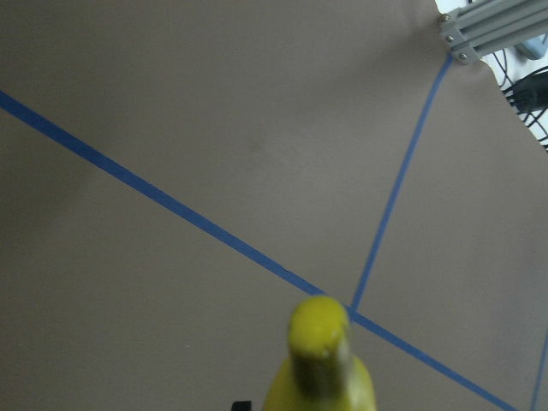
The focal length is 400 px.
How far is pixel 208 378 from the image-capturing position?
0.335m

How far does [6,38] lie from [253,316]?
0.284 metres

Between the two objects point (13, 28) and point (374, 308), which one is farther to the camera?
point (374, 308)

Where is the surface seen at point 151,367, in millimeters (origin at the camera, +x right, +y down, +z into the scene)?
(-96, 126, 312)

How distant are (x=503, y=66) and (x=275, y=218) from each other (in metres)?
0.658

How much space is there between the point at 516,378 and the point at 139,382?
0.542m

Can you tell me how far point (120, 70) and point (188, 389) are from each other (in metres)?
0.261

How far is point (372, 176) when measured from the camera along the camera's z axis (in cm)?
44.2

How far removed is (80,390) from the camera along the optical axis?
0.286 metres

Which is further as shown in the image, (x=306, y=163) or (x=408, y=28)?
(x=408, y=28)

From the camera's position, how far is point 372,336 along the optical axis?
0.433 metres

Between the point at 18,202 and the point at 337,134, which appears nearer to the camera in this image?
the point at 18,202

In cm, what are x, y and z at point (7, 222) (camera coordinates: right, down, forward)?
(-18.0, 1.0, 26.7)

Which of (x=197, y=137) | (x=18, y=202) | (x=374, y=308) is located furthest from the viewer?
(x=374, y=308)

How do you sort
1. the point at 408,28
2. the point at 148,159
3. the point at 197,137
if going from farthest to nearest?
the point at 408,28 → the point at 197,137 → the point at 148,159

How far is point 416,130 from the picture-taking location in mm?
484

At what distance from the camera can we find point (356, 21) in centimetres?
43.8

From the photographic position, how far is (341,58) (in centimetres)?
42.5

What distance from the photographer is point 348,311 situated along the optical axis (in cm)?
41.7

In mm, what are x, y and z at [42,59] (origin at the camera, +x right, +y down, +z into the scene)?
(-164, -105, 280)

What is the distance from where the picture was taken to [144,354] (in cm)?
30.9

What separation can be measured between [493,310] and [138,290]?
48.5 centimetres

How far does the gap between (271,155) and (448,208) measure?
10.50 inches
